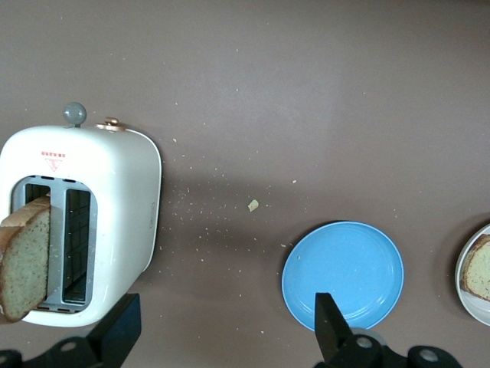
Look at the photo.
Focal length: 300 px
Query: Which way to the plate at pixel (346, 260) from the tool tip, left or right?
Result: Right.
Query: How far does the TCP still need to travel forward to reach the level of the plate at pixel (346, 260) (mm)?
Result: 321 mm or so.
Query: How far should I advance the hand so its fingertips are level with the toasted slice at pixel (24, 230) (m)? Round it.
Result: 0.11 m ahead.
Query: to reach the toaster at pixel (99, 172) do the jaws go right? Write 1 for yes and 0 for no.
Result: 0
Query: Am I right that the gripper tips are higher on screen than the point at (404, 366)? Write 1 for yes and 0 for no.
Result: 1.
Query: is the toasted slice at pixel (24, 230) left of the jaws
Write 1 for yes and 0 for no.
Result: 1
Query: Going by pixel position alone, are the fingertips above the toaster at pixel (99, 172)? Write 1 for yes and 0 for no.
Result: 0.
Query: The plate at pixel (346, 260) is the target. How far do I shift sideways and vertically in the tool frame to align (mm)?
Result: Aligning the claw with the plate at pixel (346, 260) in gripper coordinates takes 174 mm right and 87 mm down.
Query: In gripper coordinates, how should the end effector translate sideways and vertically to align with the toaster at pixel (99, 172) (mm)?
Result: The gripper should go 141 mm left and 65 mm up.
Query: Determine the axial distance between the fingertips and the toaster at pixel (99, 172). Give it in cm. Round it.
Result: It's 14 cm.
